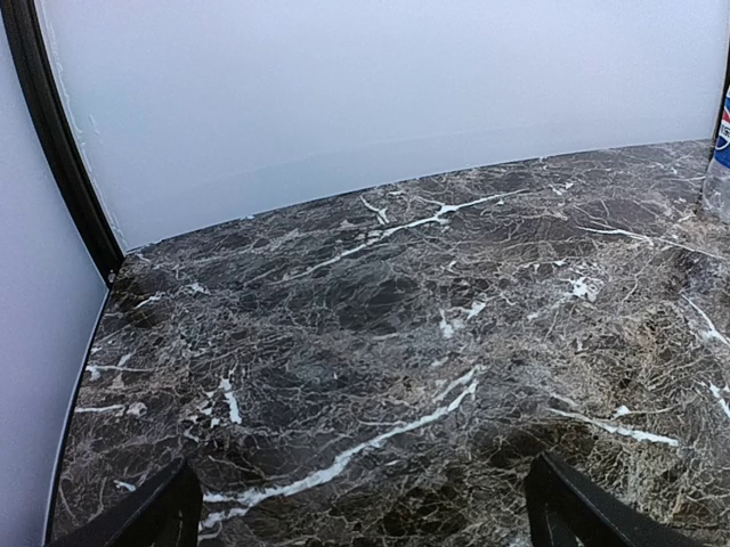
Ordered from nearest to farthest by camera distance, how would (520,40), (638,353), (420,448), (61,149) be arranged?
1. (420,448)
2. (638,353)
3. (61,149)
4. (520,40)

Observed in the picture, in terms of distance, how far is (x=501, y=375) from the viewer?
0.720 feet

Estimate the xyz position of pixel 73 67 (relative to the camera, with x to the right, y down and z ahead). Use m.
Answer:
(-0.306, -0.225, 0.306)

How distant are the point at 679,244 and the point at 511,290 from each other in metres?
0.21

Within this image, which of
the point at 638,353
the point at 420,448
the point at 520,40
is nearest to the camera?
the point at 420,448

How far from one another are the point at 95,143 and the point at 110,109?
0.140ft

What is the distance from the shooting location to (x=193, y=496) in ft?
0.29

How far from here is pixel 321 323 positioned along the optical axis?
27.7cm

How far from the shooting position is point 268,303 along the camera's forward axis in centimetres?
30.0

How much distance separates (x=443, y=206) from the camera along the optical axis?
1.281ft

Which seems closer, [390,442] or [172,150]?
[390,442]

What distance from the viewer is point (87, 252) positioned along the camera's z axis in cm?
37.9

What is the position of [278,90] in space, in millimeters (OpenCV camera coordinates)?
(-83, -201, 388)

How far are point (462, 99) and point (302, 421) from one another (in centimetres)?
41.3

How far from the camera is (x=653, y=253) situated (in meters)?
0.29

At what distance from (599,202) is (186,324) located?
42.8 centimetres

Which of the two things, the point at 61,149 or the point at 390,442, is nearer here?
the point at 390,442

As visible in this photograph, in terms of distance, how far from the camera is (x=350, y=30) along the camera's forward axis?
369mm

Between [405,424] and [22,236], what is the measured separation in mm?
354

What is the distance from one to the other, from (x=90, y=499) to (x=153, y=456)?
0.05 metres

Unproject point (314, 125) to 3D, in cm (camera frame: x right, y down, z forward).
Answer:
(-4.7, -16.9, 42.1)

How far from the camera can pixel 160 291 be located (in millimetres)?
333

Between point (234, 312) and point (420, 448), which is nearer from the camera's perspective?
point (420, 448)
